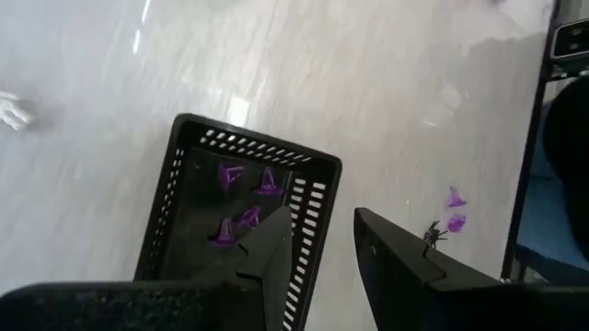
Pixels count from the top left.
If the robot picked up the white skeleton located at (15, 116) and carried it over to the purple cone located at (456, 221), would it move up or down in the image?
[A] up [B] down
B

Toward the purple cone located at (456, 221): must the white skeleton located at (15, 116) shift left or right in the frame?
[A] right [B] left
A

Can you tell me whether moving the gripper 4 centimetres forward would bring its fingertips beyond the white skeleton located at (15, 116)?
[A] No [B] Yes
A

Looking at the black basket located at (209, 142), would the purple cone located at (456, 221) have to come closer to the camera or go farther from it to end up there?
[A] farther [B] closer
B

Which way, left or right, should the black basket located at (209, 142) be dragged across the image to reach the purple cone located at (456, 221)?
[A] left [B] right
B

